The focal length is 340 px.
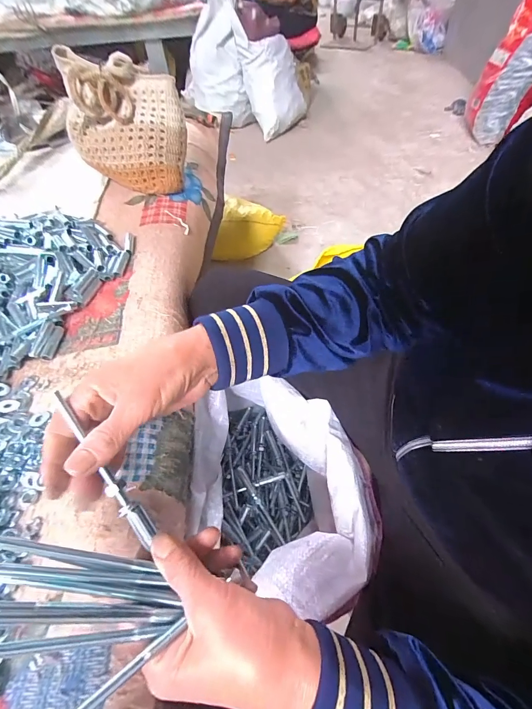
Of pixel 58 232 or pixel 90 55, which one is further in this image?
pixel 90 55

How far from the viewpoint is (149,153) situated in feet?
1.748

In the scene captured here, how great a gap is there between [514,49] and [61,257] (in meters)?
2.261

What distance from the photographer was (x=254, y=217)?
119.8 cm

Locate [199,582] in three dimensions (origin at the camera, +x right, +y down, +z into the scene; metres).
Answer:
(-0.041, 0.139, 0.206)

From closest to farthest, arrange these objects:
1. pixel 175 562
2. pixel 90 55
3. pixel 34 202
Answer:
pixel 175 562
pixel 34 202
pixel 90 55

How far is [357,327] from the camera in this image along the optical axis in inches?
12.54

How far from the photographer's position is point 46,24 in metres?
1.821

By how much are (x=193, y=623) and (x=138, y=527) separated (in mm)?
71

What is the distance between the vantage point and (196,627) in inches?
7.77

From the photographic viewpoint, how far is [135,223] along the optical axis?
0.532m

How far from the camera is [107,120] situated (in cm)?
53.2

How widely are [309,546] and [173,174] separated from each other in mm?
571

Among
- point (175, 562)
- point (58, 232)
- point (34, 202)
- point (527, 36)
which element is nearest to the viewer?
point (175, 562)

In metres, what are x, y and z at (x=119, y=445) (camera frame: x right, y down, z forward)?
(-0.097, 0.060, 0.225)

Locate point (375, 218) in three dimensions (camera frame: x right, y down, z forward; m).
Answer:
(0.450, -0.556, 1.383)

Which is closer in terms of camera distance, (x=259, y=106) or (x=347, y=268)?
(x=347, y=268)

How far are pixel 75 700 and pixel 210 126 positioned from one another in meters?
0.944

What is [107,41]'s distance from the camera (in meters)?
1.810

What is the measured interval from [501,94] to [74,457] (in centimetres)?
233.0

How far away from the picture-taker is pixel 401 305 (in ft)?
1.000

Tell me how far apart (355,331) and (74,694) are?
0.329 m

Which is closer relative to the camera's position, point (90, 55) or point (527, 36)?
point (527, 36)
